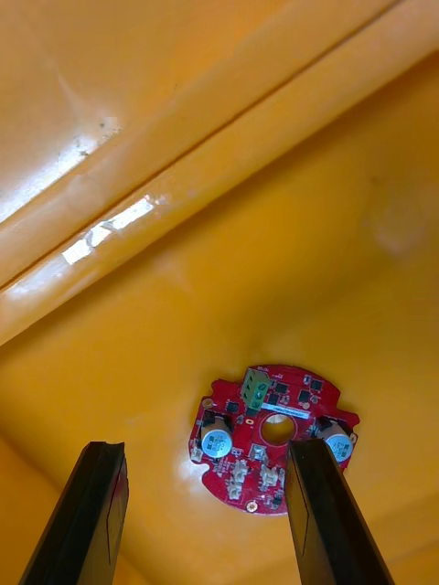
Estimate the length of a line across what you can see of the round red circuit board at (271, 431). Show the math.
Real size: about 9.2 cm
Edge pixels: (203, 483), (333, 385)
Apparent size = sqrt((333 - 203)^2 + (483 - 385)^2) = 163 px
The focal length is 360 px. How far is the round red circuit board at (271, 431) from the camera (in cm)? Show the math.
Distance = focal length * real size / apparent size = 360 * 9.2 / 163 = 20.3 cm
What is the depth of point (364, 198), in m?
0.170
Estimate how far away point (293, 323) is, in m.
0.189
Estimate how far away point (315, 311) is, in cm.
18.7
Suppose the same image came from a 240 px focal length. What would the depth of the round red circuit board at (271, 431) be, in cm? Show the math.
Distance = focal length * real size / apparent size = 240 * 9.2 / 163 = 13.5 cm
